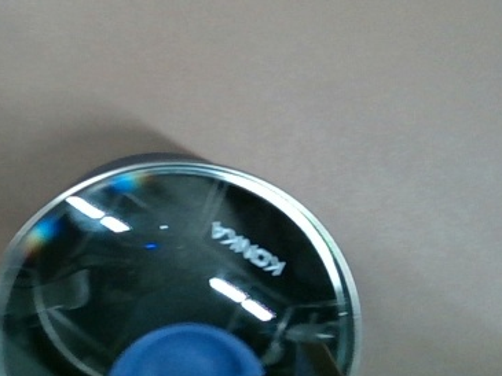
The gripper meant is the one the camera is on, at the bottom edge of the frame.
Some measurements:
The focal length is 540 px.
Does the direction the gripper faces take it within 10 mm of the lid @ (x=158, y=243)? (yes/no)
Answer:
no
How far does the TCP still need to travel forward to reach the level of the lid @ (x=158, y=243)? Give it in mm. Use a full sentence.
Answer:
The fingertips would come level with the lid @ (x=158, y=243) after a forward move of 73 mm.
